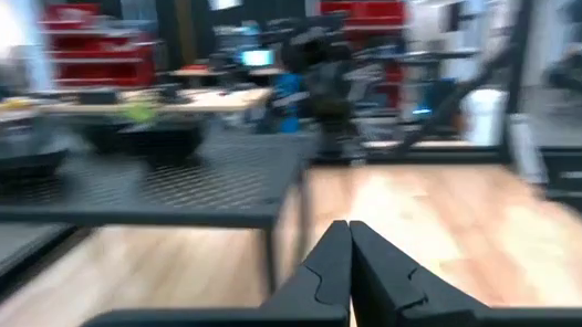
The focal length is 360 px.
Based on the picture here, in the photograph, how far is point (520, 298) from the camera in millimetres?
336

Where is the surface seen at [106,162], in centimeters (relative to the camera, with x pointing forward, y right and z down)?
(36.9, -18.2, 0.0)

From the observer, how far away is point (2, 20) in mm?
2651

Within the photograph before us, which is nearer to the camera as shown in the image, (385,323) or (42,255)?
(385,323)

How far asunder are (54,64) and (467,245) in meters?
3.294

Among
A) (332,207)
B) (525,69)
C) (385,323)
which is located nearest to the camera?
(385,323)

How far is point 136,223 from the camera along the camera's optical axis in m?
0.262

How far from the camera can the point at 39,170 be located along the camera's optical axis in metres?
0.326

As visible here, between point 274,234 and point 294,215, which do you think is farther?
point 294,215

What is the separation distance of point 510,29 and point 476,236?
0.457 m

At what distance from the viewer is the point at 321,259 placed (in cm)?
7.6

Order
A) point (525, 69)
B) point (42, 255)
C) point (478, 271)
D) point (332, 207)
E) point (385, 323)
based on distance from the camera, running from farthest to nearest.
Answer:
point (525, 69) → point (332, 207) → point (42, 255) → point (478, 271) → point (385, 323)

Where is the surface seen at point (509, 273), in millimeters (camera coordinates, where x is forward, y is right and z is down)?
(375, 243, 123)

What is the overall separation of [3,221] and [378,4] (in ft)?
8.940

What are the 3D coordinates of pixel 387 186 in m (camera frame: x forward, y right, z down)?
(0.626, 0.173, 0.041)

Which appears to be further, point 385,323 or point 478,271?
point 478,271

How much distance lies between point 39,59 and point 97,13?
0.552 m

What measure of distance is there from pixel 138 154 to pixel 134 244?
0.621ft

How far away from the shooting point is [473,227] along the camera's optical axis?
0.476m

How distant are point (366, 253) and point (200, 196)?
0.217 metres

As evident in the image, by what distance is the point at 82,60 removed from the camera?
2903 mm

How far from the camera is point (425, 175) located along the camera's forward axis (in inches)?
26.22

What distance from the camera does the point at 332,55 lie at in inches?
22.93
